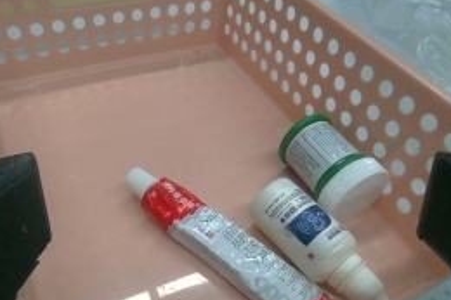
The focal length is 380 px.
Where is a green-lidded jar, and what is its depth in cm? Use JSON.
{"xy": [344, 176], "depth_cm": 19.7}
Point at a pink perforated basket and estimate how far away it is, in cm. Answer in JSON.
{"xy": [165, 82], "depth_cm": 29.9}
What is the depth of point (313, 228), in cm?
18.2
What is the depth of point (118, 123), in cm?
26.3
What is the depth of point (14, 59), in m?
0.274
